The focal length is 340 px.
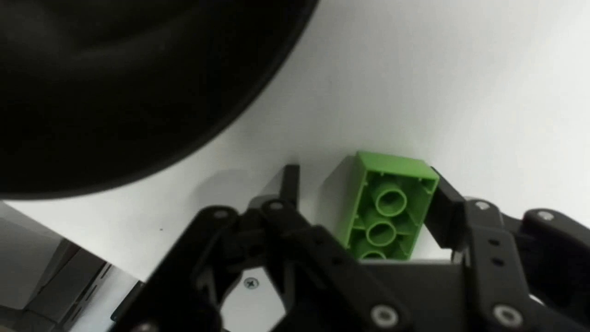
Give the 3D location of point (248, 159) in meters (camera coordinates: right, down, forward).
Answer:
(-0.025, -0.004, 0.179)

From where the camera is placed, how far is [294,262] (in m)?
0.099

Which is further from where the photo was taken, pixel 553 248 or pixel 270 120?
pixel 270 120

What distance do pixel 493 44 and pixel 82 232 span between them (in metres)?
0.233

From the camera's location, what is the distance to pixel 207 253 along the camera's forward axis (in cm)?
9.6

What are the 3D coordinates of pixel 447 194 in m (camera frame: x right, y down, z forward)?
(0.061, 0.011, 0.136)

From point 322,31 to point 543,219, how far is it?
114mm

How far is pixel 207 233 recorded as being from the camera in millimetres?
104

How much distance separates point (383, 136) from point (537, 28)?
8.4cm

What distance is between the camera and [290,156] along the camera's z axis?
17.8 cm

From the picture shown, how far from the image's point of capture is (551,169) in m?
0.182

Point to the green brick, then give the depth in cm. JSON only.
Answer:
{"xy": [383, 217], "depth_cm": 15.2}

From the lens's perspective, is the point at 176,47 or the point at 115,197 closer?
the point at 176,47

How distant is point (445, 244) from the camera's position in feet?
0.452

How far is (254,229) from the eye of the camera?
116 millimetres

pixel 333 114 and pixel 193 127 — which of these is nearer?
pixel 193 127

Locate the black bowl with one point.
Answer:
(152,114)

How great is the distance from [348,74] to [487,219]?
88mm

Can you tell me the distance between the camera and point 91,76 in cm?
13.9
